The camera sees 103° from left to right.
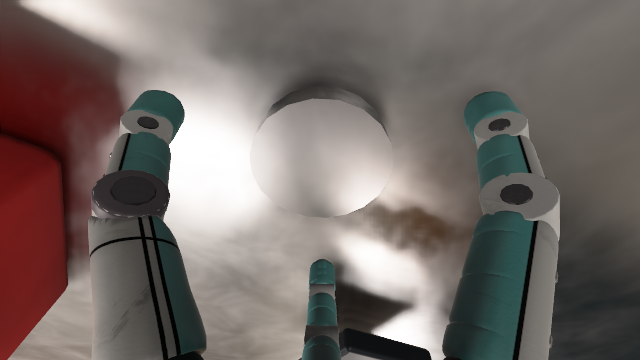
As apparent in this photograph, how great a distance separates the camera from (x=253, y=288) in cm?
22.6

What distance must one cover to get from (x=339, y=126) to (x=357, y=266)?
132 mm

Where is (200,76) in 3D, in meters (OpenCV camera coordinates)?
(-0.054, -0.047, 0.116)

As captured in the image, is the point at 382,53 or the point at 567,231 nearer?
the point at 382,53

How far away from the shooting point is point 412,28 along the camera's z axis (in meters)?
0.10

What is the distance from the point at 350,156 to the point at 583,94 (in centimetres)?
11.1

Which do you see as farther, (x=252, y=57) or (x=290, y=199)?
(x=290, y=199)

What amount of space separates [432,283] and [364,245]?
8.0cm

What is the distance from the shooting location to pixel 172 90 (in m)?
0.12

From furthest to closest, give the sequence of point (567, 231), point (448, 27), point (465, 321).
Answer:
point (567, 231)
point (448, 27)
point (465, 321)

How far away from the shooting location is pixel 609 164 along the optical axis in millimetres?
142

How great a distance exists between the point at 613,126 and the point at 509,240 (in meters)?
0.14

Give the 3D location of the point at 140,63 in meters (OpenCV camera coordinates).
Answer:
(-0.079, -0.051, 0.113)

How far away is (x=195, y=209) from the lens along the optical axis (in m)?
0.17

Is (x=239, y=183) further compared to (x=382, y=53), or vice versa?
(x=239, y=183)

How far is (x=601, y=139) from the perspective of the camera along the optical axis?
132 mm

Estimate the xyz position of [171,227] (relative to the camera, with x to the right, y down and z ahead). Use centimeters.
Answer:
(-10.3, 3.3, 17.9)

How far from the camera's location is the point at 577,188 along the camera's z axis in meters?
0.15

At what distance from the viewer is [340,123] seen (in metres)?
0.11

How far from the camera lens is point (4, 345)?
0.543 ft

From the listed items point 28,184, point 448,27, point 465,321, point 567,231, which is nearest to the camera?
point 465,321

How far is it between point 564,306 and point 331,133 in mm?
290

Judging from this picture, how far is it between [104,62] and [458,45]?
152 mm
